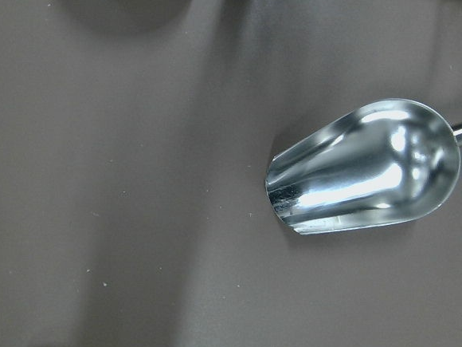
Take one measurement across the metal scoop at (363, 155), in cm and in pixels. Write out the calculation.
Physical span ≈ 9.6 cm
Opposite edges: (358, 109), (372, 226)
Apparent span = sqrt((372 - 358)^2 + (226 - 109)^2) = 118 px
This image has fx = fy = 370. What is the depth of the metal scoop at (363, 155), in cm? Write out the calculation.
Depth = focal length * physical span / apparent span = 370 * 9.6 / 118 = 30.1 cm
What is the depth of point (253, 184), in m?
0.327
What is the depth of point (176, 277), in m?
0.323
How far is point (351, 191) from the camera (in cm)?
30.6
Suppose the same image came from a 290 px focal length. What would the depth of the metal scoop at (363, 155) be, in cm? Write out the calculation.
Depth = focal length * physical span / apparent span = 290 * 9.6 / 118 = 23.6 cm
